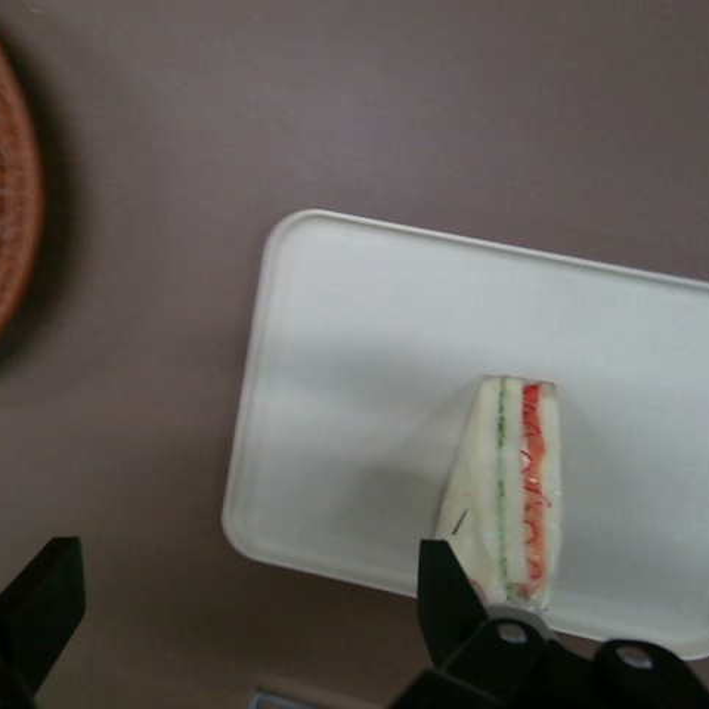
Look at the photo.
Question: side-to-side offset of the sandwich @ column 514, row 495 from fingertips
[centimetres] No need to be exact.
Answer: It comes to 14 centimetres to the right.

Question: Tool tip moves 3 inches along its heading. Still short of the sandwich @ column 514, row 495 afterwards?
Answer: Yes.

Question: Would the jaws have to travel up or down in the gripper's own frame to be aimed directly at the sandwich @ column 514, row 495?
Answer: The gripper should go down.

